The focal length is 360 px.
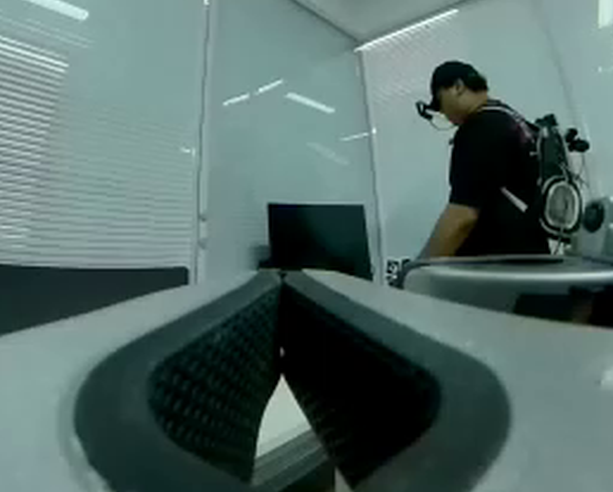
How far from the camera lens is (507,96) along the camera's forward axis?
5.675 feet

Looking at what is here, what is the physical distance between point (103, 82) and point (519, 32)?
2.101m

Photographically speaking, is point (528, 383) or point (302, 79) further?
point (302, 79)

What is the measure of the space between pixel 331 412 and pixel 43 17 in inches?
49.40

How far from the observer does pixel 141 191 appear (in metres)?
1.093

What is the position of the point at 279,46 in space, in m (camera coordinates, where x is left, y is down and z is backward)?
(0.130, -0.982, -1.590)

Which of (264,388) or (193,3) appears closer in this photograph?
(264,388)

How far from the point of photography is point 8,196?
2.591 feet

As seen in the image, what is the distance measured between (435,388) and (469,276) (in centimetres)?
11.9

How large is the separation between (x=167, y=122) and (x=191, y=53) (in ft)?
1.063

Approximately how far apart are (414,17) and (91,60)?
194.8 cm

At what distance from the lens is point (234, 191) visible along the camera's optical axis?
138.8 cm

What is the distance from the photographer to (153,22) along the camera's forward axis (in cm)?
106.1

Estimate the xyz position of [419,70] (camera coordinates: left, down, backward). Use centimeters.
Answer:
(-73.5, -104.5, -200.4)

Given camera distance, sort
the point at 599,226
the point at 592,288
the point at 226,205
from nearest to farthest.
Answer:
the point at 592,288, the point at 599,226, the point at 226,205

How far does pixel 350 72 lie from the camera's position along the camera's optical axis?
211.1 centimetres

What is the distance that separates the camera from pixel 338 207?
5.423ft

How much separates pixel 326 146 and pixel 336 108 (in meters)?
0.275

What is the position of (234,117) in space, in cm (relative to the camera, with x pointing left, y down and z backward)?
(29.8, -51.1, -138.3)

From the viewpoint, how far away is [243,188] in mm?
1431

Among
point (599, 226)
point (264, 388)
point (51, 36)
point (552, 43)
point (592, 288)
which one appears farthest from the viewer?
point (552, 43)

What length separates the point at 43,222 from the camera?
2.864 ft

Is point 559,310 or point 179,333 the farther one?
point 559,310
